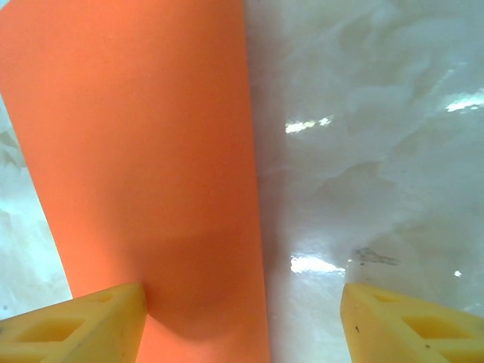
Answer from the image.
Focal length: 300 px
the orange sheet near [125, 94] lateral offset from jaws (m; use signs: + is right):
-0.03
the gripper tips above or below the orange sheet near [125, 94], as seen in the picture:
below
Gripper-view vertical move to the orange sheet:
up
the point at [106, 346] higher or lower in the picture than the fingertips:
lower
